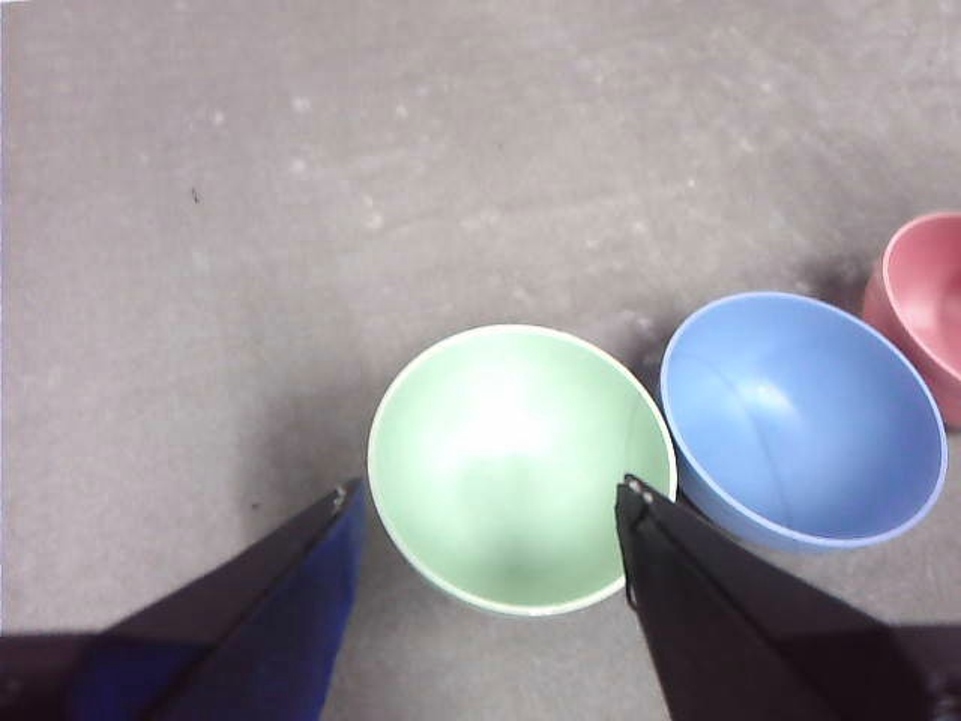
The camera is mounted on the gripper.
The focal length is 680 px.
Give the along-axis distance from the fingertip plane to the green bowl located at (521,467). (Unit: inches) Use a full sentence.
Ignoring sideways offset, the green bowl located at (521,467) is ahead of the fingertips along the gripper's pointing direction by 9.4in.
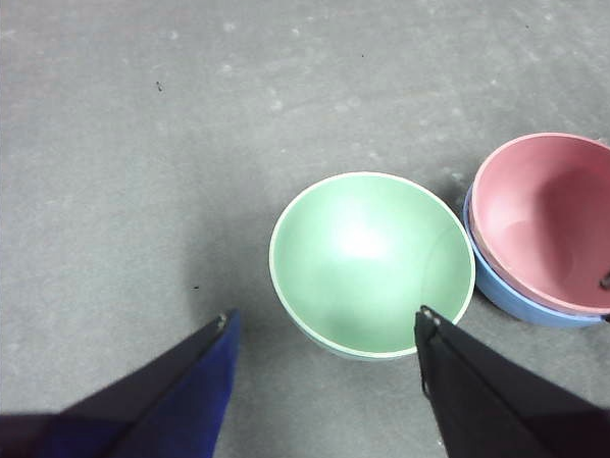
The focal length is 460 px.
Give the along-axis distance from the fingertip plane to the red bowl located at (555,218). (Unit: inches) Use a full sentence.
Ignoring sideways offset, the red bowl located at (555,218) is ahead of the fingertips along the gripper's pointing direction by 11.3in.
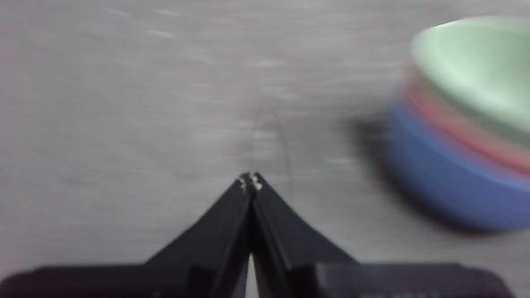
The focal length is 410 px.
Give the along-axis distance from the fingertip plane to the green bowl located at (481,66). (Unit: inches) Use a full sentence.
Ignoring sideways offset, the green bowl located at (481,66) is ahead of the fingertips along the gripper's pointing direction by 8.6in.
